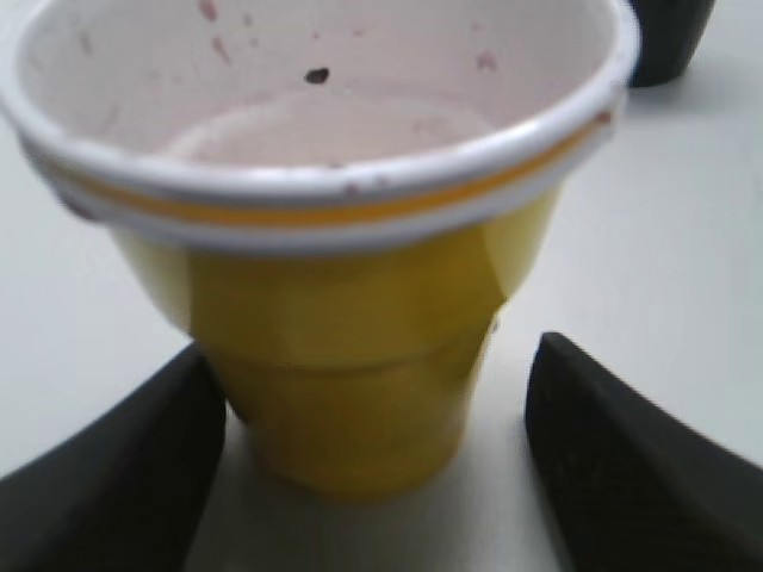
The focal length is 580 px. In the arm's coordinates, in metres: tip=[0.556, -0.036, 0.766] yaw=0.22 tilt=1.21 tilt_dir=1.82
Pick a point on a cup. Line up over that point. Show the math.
Cup: pixel (347, 299)
Where the gripper would land: (381, 417)
Offset right in the image ≈ -0.001 m
Offset up in the image ≈ -0.022 m, ignoring height (the point only appears above the landing spot because of the viewpoint)
Image right, in the arm's axes = (cos(yaw), sin(yaw)) = (cos(0.22), sin(0.22)) = (0.976, 0.218)
Image up, in the arm's axes = (-sin(yaw), cos(yaw)) = (-0.218, 0.976)
Move = offset right × image right + offset up × image up = -0.001 × (0.976, 0.218) + (-0.022) × (-0.218, 0.976) = (0.004, -0.022) m
New position = tip + move = (0.556, -0.036) + (0.004, -0.022) = (0.560, -0.058) m
Length of the move = √(0.004² + (-0.022)²) = 0.022 m
Already lined up (within 0.02 m)? 0.022 ≥ 0.02, so no
